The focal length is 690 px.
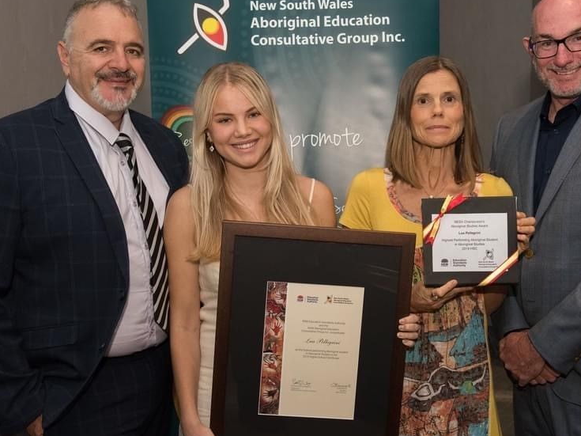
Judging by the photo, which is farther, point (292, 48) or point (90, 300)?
point (292, 48)

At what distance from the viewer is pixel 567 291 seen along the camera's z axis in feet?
7.45

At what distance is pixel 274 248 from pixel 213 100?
523mm

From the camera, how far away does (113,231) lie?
2.18 m

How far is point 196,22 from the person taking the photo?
11.6 ft

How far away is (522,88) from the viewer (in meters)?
6.60

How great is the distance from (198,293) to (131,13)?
100 centimetres

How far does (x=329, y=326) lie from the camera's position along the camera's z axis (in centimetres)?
187

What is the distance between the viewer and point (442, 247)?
6.53 ft

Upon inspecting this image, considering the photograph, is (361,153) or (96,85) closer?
(96,85)

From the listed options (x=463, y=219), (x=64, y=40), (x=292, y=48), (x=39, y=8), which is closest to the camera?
(x=463, y=219)

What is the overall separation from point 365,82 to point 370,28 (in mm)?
262

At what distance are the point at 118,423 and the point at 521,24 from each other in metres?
5.48

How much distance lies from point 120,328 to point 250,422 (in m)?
0.60

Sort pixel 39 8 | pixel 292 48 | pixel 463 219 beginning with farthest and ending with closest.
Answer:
pixel 39 8, pixel 292 48, pixel 463 219

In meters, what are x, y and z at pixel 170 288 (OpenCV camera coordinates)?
(-0.38, 0.22, 2.18)

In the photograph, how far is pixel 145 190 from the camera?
2.37 m

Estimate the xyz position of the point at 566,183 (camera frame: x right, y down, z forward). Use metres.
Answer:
(0.92, -0.11, 2.28)

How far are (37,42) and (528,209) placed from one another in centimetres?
473

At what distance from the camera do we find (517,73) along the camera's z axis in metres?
6.57

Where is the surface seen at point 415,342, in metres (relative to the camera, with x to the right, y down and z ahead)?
(0.39, 0.38, 2.12)

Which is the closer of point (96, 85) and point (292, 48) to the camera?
point (96, 85)

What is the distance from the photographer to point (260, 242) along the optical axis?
1.85m
